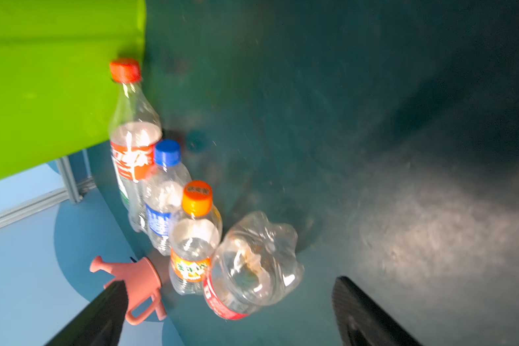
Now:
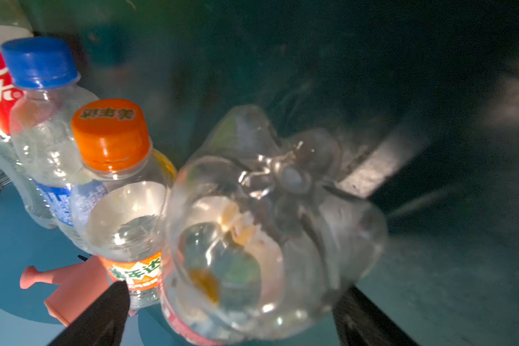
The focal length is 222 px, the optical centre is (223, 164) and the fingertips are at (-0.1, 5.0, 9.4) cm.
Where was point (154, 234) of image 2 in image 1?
[205, 249]
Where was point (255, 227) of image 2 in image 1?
[259, 262]
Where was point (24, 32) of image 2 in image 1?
[159, 134]
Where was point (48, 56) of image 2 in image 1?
[171, 153]
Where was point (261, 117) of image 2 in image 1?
[263, 217]
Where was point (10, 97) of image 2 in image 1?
[147, 163]
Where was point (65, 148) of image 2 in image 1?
[169, 195]
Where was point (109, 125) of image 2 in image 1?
[198, 196]
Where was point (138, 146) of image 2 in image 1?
[207, 206]
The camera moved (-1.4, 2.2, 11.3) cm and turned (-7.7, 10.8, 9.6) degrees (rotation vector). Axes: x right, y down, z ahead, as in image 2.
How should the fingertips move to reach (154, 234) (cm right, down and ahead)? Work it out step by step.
Match in image 1: (205, 249)
Lens distortion: small, but non-square pixels can throw off triangulation
Estimated depth: about 12.2 cm
Right of the camera = (x - centre x) * depth / focal length = (154 - 223) * 12.2 / 222 = -3.8 cm
Down from the camera = (y - centre y) * depth / focal length = (234 - 164) * 12.2 / 222 = 3.8 cm
Offset = (right, down, depth) - fingertips = (-3.8, 3.8, 12.2) - (-0.1, 5.0, 9.4) = (-3.7, -1.2, 2.8) cm
Is that point where the fingertips would close? no
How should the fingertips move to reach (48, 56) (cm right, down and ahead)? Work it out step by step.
Match in image 1: (171, 153)
Lens distortion: small
Corrected for the turn = (171, 153) rotated by (7.7, -10.8, -9.6) degrees = (119, 134)
Parallax in y = 134 - 56 = 78 px
Pixels from centre = 134 - 164 = -30 px
Depth = (focal length * move down - pixels from centre * move ahead) / parallax = (222 * 2.2 - (-30) * 11.3) / 78 = (488.4 - (-339)) / 78 = 827.4 / 78 = 10.6 cm
Right of the camera: about -8.4 cm
Down from the camera: about -4.8 cm
Offset = (right, down, depth) - fingertips = (-8.4, -4.8, 10.6) - (-0.1, 5.0, 9.4) = (-8.3, -9.8, 1.2) cm
Is that point where the fingertips would close? no
